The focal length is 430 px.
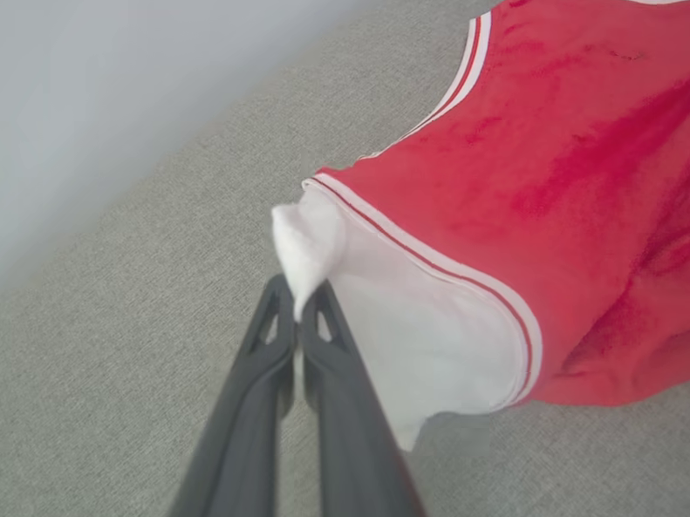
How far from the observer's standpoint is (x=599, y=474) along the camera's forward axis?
19.3 centimetres

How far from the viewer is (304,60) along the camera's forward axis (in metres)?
0.376

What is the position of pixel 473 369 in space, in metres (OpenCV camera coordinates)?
(0.048, 0.041, 0.162)

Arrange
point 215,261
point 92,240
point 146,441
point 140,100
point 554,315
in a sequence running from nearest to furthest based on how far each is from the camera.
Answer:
point 554,315 → point 146,441 → point 215,261 → point 92,240 → point 140,100

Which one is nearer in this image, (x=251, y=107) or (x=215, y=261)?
(x=215, y=261)

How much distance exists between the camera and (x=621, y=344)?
7.85 inches

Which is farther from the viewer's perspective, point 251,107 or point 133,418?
point 251,107

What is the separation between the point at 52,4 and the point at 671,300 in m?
0.492

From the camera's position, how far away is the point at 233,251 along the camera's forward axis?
28.0 cm

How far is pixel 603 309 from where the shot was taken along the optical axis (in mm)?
200

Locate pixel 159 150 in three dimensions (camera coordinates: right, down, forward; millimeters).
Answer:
(-222, -129, 497)

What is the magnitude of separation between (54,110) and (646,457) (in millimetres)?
523

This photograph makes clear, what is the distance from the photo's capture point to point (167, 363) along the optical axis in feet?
0.825

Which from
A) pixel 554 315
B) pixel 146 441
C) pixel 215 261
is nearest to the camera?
pixel 554 315

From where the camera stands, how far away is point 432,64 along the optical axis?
0.325 m

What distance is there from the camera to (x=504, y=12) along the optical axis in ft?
1.067

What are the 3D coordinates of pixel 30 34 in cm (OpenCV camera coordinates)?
(-27.5, -19.7, 34.8)

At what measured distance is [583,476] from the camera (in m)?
0.193

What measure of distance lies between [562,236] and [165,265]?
244mm

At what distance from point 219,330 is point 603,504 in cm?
20.9

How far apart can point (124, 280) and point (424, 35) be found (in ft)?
0.981

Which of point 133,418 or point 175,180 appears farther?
point 175,180

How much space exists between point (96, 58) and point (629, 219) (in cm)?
45.7
